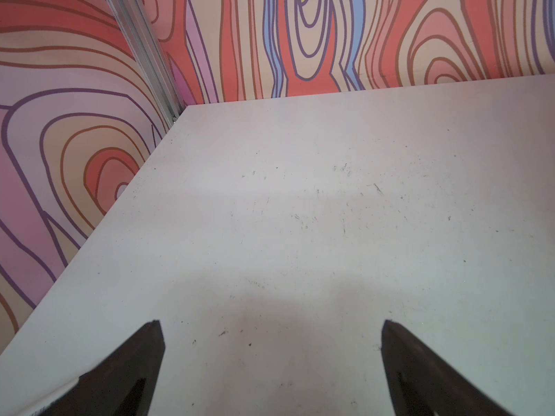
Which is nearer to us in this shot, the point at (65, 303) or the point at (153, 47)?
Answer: The point at (65, 303)
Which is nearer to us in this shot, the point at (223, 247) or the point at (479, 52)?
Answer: The point at (223, 247)
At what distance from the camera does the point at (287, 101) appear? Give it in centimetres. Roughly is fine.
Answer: ~39cm
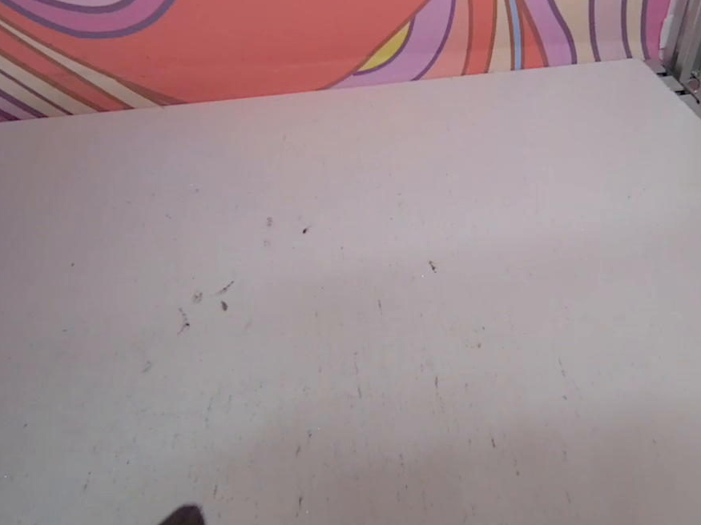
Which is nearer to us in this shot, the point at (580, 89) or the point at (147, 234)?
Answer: The point at (147, 234)
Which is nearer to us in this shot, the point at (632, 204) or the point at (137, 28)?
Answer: The point at (632, 204)
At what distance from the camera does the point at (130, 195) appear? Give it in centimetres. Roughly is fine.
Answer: ~34cm
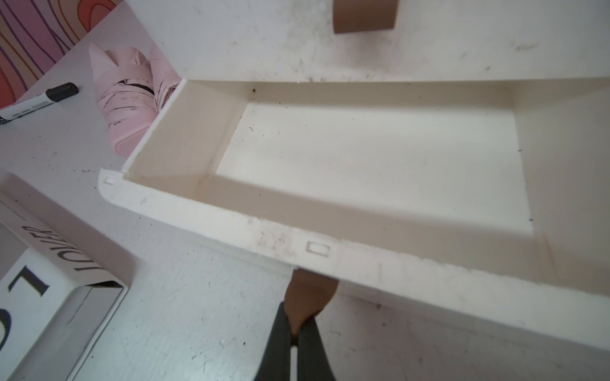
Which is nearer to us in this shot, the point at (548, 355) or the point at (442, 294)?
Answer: The point at (442, 294)
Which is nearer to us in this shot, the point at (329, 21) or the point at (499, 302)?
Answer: The point at (499, 302)
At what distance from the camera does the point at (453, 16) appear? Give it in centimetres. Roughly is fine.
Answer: ~8cm
